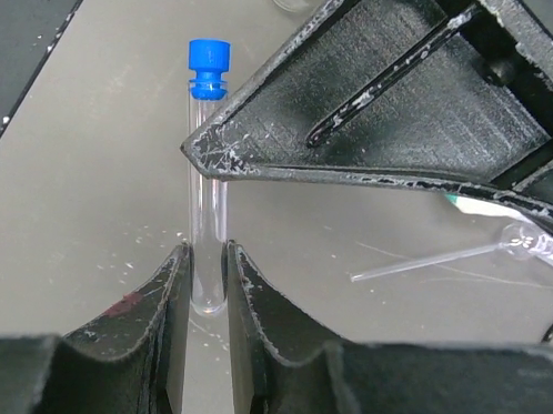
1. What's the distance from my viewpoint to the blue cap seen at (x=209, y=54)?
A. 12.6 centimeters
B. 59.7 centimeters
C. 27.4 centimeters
A
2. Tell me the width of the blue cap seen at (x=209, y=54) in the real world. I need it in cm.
1.1 centimeters
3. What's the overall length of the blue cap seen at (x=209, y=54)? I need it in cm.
1.7 centimeters
